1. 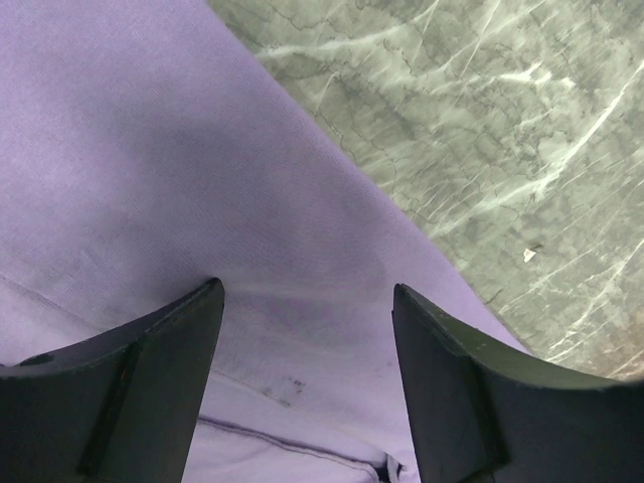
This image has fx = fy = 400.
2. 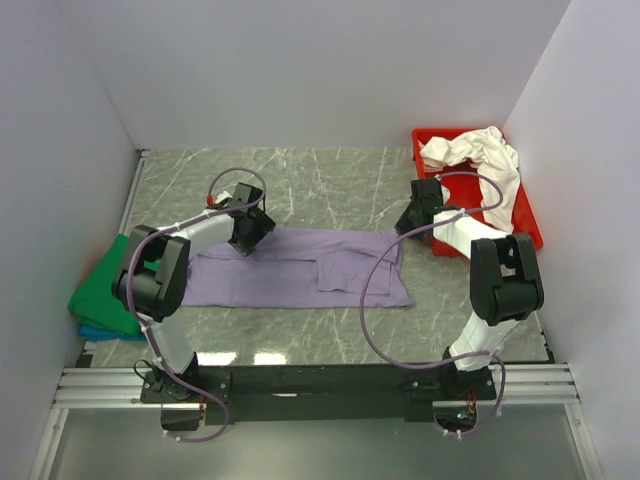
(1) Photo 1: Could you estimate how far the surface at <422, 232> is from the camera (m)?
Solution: Roughly 0.171 m
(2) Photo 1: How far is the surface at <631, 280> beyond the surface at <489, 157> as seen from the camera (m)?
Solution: Roughly 0.092 m
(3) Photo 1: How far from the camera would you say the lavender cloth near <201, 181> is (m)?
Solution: Roughly 0.129 m
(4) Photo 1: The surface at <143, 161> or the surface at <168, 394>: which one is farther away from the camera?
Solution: The surface at <143, 161>
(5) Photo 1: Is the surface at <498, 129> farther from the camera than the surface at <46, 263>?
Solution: Yep
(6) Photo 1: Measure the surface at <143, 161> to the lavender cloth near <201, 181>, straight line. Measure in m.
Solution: Roughly 0.018 m
